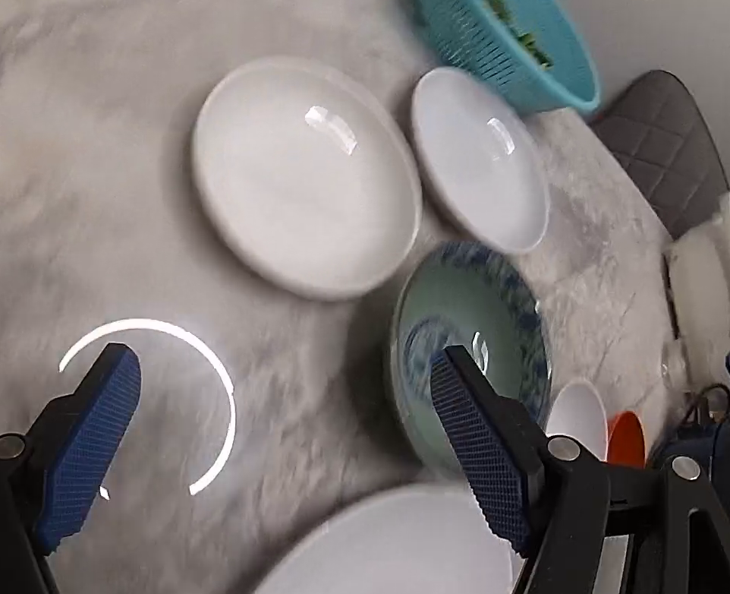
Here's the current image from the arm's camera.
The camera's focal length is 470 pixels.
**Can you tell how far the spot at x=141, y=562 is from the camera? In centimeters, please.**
18.9 cm

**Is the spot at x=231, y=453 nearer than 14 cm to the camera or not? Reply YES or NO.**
NO

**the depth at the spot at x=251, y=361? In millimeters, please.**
249 mm

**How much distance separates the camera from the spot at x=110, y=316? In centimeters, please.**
20.7 cm

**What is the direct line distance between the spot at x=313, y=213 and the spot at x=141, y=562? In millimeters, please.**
230 mm

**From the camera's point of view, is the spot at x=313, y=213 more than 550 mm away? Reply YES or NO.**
NO

